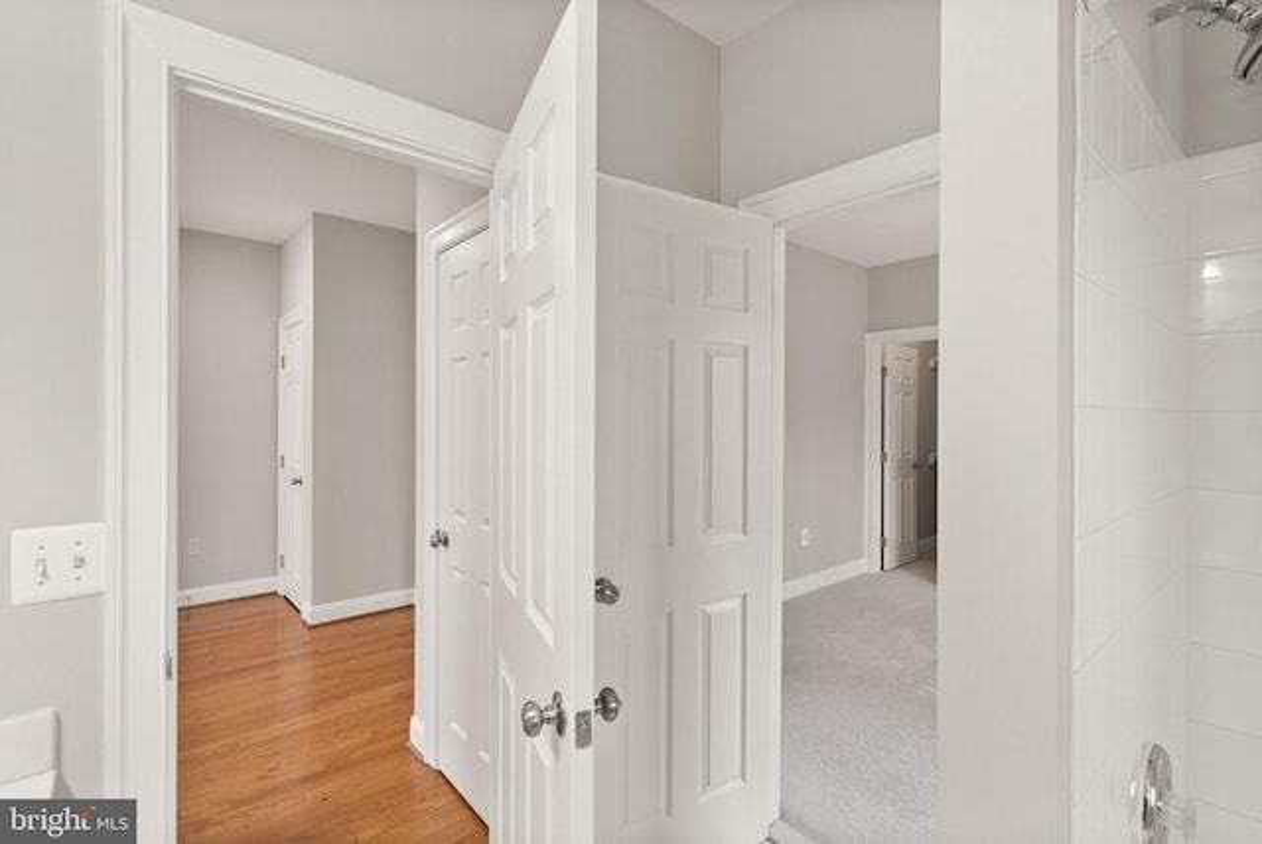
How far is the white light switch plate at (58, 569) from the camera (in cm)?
106.2
